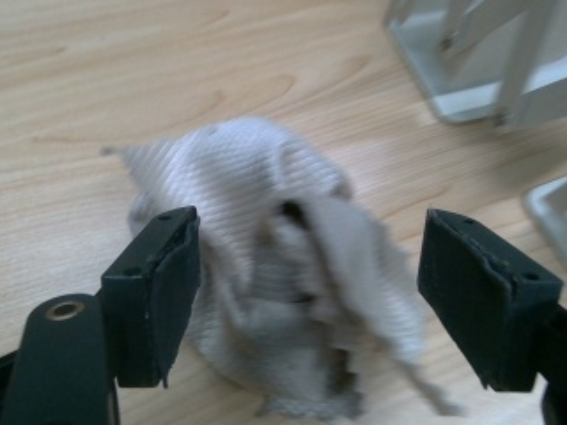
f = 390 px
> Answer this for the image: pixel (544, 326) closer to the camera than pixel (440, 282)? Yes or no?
yes
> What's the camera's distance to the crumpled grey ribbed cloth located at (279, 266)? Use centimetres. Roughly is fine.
approximately 13 centimetres
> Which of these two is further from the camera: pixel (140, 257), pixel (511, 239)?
pixel (511, 239)
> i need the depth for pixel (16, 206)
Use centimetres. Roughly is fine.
approximately 17 centimetres
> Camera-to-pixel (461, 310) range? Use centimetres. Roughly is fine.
approximately 8 centimetres
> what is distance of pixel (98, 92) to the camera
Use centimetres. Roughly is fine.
approximately 20 centimetres
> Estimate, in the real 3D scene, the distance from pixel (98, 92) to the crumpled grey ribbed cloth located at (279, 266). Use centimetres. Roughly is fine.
approximately 15 centimetres
